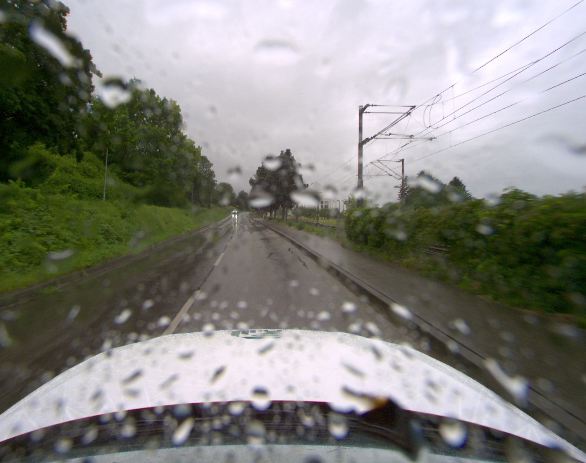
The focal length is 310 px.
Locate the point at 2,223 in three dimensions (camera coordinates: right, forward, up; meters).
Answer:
(-6.94, 6.56, 0.17)

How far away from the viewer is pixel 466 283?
239 inches

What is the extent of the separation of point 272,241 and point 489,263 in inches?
470

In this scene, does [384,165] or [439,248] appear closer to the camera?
[439,248]

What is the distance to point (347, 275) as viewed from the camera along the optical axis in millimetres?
7252

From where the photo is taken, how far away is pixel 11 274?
5.64 m

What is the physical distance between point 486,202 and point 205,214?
1945 inches

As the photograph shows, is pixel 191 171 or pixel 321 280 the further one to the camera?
pixel 191 171

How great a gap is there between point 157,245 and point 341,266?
30.7 feet

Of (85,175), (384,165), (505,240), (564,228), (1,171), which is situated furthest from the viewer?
(384,165)

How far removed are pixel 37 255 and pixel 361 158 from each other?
46.2ft

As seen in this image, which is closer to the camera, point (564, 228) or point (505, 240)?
point (564, 228)

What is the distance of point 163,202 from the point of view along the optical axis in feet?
144

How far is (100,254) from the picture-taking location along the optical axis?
842 cm

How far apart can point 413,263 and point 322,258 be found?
8.71ft

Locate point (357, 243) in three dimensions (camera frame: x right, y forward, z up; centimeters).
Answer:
(234, 1227, -40)

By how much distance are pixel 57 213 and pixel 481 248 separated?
447 inches

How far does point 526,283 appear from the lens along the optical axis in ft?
16.3

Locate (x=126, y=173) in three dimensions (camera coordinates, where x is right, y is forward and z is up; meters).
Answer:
(-19.89, 34.36, 6.79)

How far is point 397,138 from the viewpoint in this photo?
1694cm

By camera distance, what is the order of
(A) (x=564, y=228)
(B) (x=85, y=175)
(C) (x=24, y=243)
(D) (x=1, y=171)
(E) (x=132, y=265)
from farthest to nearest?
(B) (x=85, y=175)
(D) (x=1, y=171)
(E) (x=132, y=265)
(C) (x=24, y=243)
(A) (x=564, y=228)

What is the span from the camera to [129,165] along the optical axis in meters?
38.5

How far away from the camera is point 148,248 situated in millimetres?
12637
